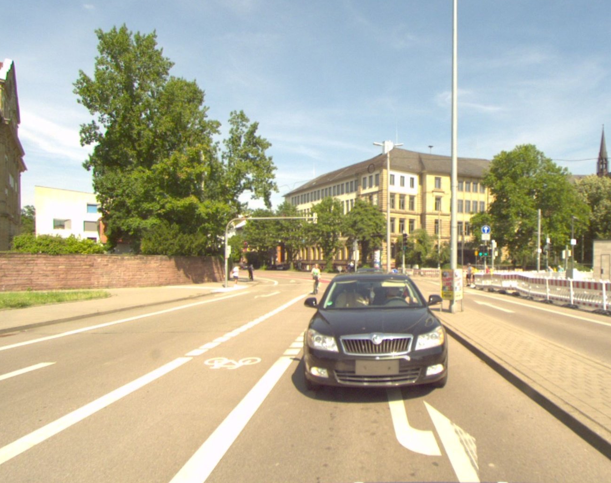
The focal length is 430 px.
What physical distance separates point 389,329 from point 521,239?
65.6 m

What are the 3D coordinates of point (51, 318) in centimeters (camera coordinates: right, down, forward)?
(-795, 251, 1474)

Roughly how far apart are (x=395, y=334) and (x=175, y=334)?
7825 mm

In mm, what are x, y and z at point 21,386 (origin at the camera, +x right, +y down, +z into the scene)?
(-4101, 2159, 6757)

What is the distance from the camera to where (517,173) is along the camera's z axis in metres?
63.1

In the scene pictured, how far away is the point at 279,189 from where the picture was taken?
3731cm

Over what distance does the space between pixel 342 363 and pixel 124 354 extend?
605 cm

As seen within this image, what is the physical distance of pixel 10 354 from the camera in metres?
9.50

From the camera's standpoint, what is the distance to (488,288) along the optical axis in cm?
2631

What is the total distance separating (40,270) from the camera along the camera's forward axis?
26.9 metres

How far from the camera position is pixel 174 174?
34.8 m

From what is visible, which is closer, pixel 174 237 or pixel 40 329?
pixel 40 329

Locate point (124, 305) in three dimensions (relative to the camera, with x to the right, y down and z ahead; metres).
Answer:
(-7.38, 2.75, 18.91)

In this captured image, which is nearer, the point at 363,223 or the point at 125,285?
the point at 125,285

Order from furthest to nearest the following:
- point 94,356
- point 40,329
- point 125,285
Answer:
1. point 125,285
2. point 40,329
3. point 94,356

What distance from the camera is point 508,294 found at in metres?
22.6

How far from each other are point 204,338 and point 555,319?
10.1m

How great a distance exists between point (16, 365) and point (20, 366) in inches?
5.8

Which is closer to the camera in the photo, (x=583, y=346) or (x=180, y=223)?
(x=583, y=346)

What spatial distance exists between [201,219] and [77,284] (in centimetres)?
1117

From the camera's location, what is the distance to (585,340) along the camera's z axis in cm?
848

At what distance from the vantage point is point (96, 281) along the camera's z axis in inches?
1146

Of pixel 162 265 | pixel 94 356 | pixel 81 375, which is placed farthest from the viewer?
pixel 162 265
